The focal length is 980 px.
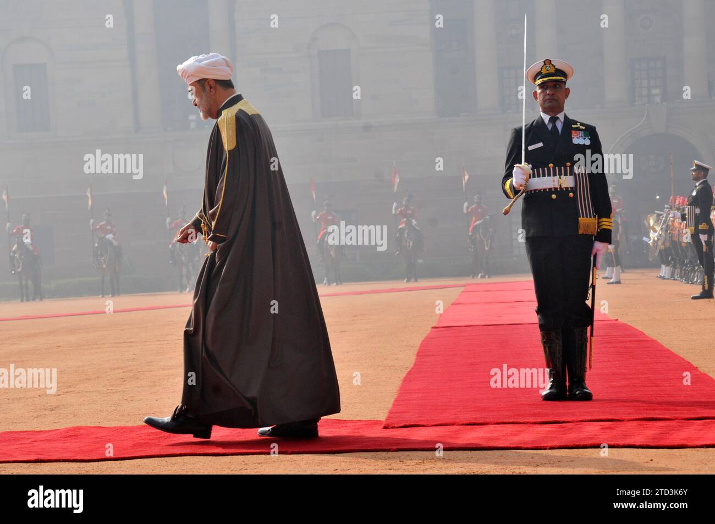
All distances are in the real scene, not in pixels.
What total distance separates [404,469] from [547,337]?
2.27 m

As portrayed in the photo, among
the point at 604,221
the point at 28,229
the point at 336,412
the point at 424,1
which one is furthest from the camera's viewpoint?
the point at 424,1

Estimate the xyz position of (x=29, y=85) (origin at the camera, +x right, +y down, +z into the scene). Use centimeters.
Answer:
(-1360, -733, 4078)

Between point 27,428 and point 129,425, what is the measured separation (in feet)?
2.52

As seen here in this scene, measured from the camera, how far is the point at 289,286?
5.24m

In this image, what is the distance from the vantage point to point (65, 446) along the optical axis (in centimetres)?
515

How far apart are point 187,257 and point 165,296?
238 centimetres

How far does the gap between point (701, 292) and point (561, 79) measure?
9987mm

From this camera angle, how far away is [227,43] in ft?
133

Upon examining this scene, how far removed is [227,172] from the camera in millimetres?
5254

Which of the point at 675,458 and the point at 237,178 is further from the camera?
the point at 237,178

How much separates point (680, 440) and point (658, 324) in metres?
6.60

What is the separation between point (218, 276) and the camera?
5.21 m

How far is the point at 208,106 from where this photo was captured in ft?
18.2

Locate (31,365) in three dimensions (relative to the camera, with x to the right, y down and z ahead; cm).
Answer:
(-342, 108, 1030)

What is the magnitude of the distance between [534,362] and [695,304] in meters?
7.21

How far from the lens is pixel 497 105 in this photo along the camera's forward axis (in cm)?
3944

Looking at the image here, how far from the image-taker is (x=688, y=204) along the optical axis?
15961 millimetres

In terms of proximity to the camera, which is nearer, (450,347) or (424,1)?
(450,347)

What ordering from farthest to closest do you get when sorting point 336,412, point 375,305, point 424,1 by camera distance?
point 424,1 → point 375,305 → point 336,412

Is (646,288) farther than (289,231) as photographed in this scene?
Yes

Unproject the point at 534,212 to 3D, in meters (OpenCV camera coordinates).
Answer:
(1.12, -0.31, 6.23)

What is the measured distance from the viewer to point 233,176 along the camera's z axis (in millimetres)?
5258
